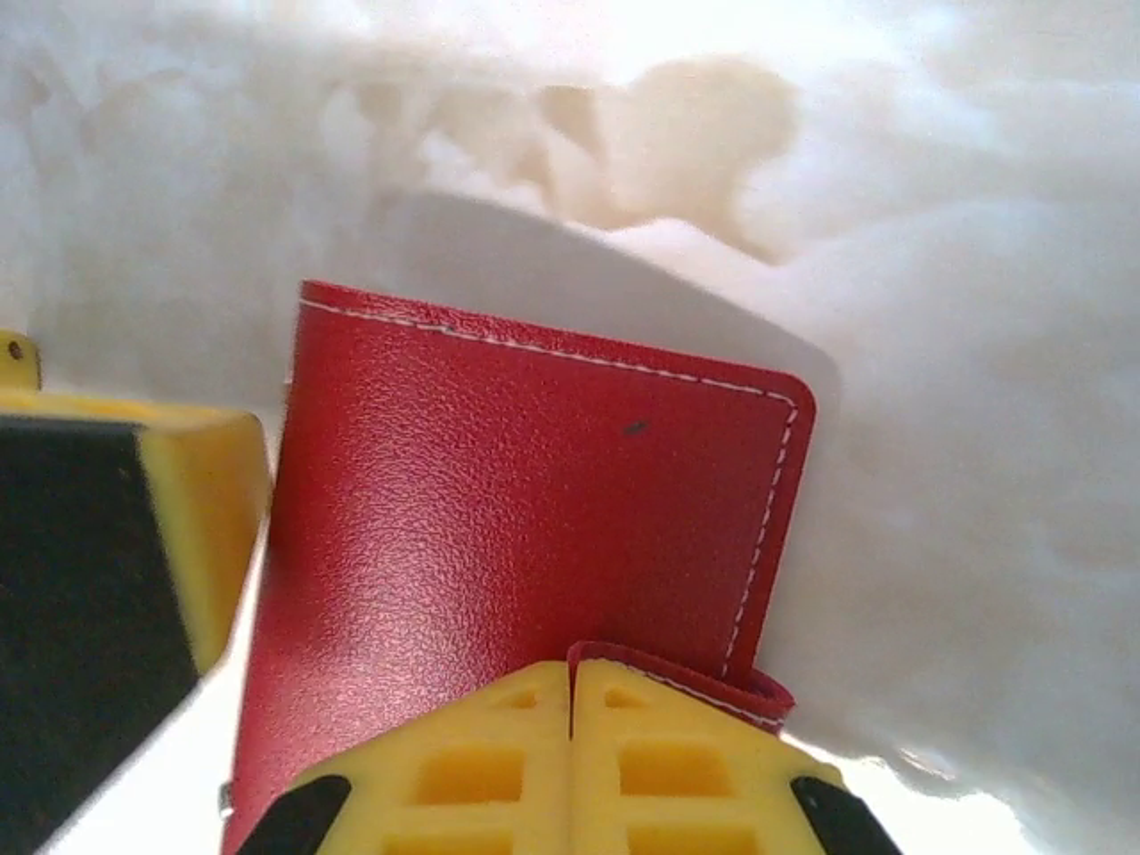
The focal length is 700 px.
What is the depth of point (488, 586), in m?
0.102
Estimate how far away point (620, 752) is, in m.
0.069
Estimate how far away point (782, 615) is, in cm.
10.5
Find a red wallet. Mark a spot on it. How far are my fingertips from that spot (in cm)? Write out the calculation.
Where the fingertips would meet: pixel (574, 699), depth: about 9.3 cm
Red wallet: pixel (504, 494), depth: about 10.0 cm
Ahead = object depth - fingertip depth = 10.0 - 9.3 = 0.7 cm
Right of the fingertips: about -1.0 cm
Down from the fingertips: about -2.7 cm
Total distance = sqrt(ahead^2 + right^2 + down^2) = sqrt(0.7^2 + (-1.0)^2 + (-2.7)^2) = 3.0 cm
